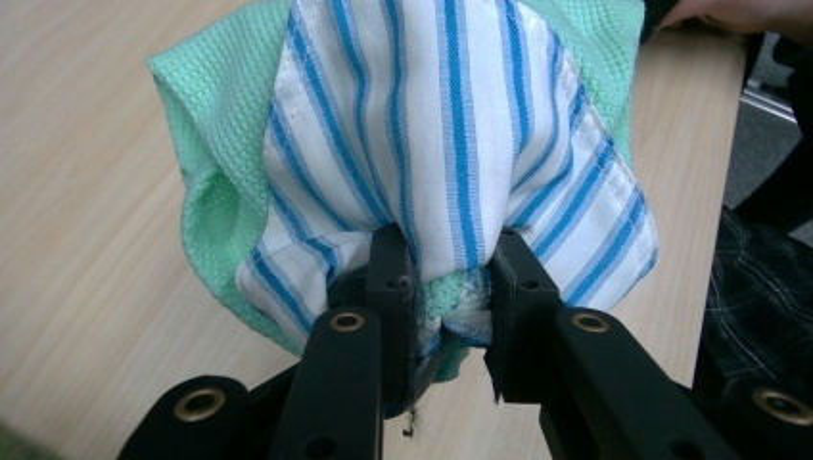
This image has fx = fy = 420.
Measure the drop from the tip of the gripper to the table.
15.2 cm
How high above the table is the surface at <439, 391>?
0.0 cm
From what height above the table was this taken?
26.0 cm
